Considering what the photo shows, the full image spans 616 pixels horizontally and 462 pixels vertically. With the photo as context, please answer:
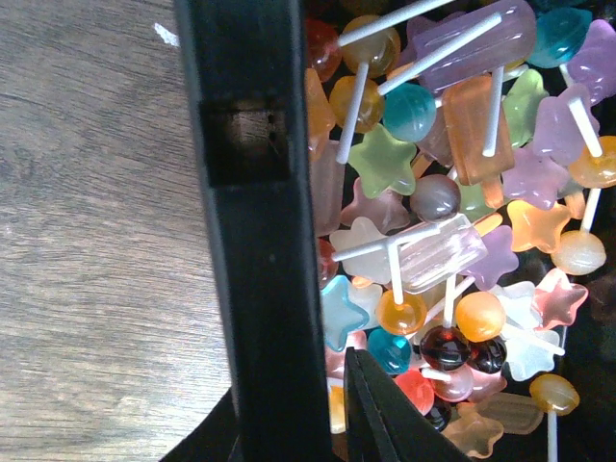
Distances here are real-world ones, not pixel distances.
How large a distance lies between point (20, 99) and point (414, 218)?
4.42 inches

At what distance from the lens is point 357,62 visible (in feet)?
0.314

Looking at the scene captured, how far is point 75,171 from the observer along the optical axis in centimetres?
10.3

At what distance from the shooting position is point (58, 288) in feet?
0.367

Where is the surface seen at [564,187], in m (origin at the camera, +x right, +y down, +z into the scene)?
(0.076, -0.014, 0.113)

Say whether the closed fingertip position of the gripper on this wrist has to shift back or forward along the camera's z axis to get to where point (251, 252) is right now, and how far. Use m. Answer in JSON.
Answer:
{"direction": "back", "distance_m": 0.052}

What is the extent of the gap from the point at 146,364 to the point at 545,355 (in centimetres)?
13.3

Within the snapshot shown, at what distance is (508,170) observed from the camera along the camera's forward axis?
10.9 cm

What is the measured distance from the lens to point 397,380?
4.73 inches

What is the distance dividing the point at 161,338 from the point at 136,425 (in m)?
0.036

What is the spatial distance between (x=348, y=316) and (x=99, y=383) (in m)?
0.085

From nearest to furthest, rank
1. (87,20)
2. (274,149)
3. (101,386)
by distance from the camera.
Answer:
(274,149) → (87,20) → (101,386)

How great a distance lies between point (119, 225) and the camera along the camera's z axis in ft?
0.358

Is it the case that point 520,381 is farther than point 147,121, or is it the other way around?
point 520,381

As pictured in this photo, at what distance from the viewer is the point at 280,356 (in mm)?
47

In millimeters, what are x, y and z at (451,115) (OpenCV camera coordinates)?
(38, -32, 102)

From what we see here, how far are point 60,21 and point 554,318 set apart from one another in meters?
0.168

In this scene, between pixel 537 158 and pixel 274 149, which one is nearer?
pixel 274 149

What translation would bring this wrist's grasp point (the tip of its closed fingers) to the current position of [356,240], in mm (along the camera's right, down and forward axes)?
(12, -33, 13)

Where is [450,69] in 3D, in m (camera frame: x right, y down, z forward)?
(0.036, -0.043, 0.097)

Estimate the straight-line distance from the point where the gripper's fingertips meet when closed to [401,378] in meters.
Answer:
0.040

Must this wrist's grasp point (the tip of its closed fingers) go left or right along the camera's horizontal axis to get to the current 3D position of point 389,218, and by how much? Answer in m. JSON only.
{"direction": "right", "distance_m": 0.022}

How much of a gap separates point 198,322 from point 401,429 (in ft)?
0.267

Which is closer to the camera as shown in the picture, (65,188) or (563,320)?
(65,188)

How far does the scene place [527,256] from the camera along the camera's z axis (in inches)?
4.82

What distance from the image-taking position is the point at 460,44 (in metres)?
0.094

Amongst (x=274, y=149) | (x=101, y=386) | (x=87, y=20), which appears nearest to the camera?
(x=274, y=149)
